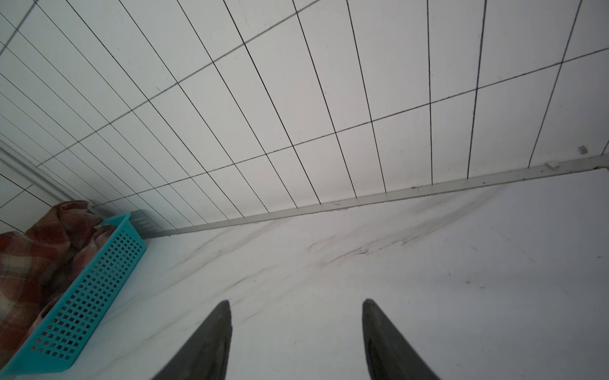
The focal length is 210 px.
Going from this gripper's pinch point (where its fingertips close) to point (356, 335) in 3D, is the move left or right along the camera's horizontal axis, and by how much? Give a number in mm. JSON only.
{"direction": "right", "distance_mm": 73}

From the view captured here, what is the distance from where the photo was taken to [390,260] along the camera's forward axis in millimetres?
307

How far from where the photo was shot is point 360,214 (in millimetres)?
383

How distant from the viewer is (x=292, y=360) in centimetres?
27.4

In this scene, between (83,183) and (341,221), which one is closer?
(341,221)

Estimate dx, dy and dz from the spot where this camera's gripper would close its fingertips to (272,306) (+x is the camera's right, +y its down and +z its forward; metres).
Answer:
(-0.040, 0.122, 0.241)

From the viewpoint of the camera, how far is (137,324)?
1.422ft

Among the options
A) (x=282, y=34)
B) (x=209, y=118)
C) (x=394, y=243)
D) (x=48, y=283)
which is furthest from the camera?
(x=48, y=283)

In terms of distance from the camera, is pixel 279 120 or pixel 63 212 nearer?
pixel 279 120

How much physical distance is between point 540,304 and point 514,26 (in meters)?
0.272

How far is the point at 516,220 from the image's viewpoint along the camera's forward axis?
10.76 inches

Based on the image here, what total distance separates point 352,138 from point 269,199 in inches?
8.87

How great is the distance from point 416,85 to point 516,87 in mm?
117

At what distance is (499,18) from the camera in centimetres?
22.6

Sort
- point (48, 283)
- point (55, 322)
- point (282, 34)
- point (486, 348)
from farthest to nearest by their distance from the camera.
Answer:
point (48, 283) > point (55, 322) > point (282, 34) > point (486, 348)

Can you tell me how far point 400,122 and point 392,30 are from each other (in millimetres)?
113

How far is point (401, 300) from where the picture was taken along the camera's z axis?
0.882 feet

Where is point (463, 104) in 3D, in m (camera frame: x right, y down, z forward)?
(0.224, -0.107, 0.285)

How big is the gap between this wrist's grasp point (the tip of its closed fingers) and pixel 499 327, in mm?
252

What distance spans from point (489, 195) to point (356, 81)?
248mm

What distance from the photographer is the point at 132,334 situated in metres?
0.421

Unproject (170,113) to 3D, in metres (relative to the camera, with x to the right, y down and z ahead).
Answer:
(-0.224, -0.126, 0.378)

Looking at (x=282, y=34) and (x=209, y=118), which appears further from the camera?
(x=209, y=118)

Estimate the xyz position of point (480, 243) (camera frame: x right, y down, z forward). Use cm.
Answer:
(23.7, 6.5, 27.4)

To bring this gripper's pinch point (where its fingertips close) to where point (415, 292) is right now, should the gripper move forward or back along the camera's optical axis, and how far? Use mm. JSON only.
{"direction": "forward", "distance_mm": 173}

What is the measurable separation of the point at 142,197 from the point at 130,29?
39.6 centimetres

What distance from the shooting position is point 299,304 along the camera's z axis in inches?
12.59
